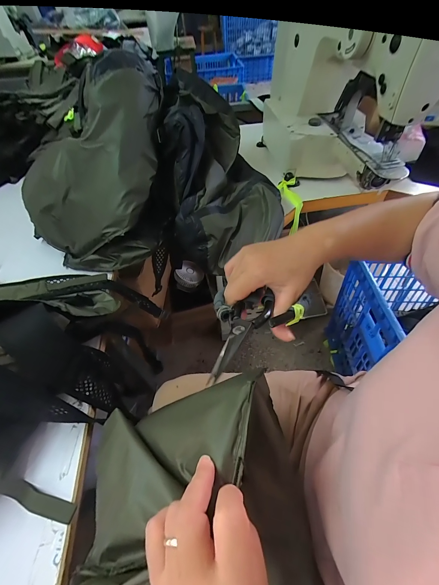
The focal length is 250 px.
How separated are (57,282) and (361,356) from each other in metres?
0.982

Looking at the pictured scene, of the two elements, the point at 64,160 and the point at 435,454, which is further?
the point at 64,160

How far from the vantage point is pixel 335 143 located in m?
0.629

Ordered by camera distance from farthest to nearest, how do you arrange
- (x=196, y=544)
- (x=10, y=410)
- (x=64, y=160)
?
(x=64, y=160) > (x=10, y=410) > (x=196, y=544)

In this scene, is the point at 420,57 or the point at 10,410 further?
the point at 420,57

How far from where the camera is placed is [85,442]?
387 millimetres

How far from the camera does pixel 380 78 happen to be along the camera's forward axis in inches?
17.49

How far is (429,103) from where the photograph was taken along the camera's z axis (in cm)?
43.0

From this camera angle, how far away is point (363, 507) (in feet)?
0.755

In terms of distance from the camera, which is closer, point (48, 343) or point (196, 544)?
point (196, 544)

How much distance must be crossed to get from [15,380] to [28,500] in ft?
0.539

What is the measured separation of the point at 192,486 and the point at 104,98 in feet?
2.038

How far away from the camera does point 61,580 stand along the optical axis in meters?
0.301

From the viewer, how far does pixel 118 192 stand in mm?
506

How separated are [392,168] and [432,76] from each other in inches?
5.86

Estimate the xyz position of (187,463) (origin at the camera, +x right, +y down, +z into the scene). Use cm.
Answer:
(-2.8, 15.2, 22.7)

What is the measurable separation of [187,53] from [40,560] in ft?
8.197

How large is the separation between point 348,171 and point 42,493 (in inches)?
34.88

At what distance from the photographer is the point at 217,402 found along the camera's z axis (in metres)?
0.249

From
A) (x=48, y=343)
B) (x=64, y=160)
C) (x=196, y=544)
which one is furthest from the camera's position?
(x=64, y=160)

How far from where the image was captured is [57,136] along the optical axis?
844 mm

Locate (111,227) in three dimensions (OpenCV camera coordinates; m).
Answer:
(-0.219, -0.133, 0.516)

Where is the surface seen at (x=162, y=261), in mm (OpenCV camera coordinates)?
(-144, -78, 639)
